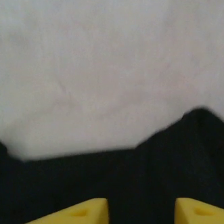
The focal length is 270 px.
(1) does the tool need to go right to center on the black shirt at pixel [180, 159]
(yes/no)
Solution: Yes
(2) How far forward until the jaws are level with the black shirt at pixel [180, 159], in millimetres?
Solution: 84 millimetres
